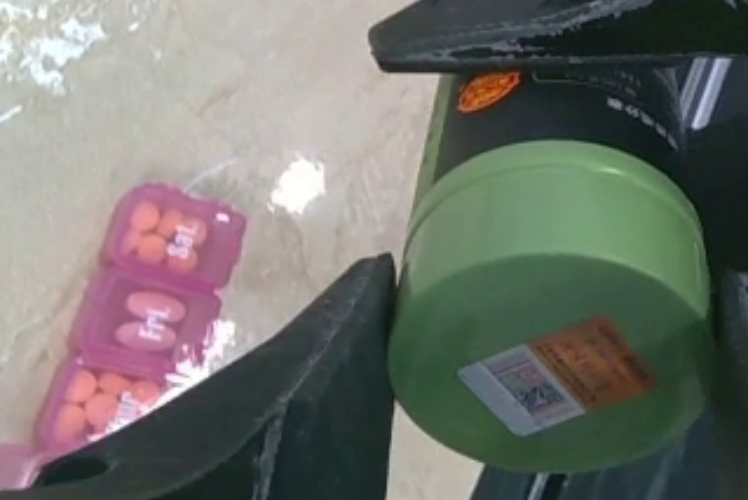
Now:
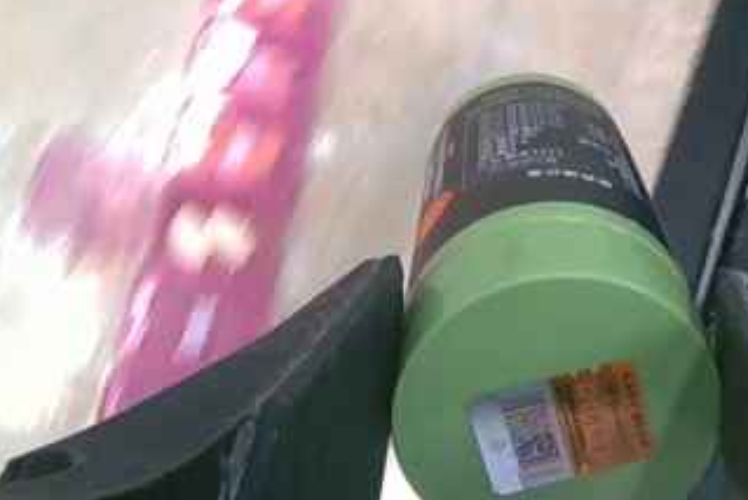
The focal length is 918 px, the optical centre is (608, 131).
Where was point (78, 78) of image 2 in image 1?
out of view
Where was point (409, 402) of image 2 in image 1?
moved
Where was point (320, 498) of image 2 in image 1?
on the gripper
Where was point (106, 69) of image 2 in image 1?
out of view
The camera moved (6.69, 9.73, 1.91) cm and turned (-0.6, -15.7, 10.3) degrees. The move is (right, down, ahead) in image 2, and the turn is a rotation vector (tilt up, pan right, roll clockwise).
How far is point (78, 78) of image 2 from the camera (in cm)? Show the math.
Same point in image 1: out of view, so can't triangulate
Estimated depth: about 30.0 cm
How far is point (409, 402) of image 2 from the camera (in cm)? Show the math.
Same point in image 1: it moved, so can't triangulate
Estimated depth: about 12.8 cm
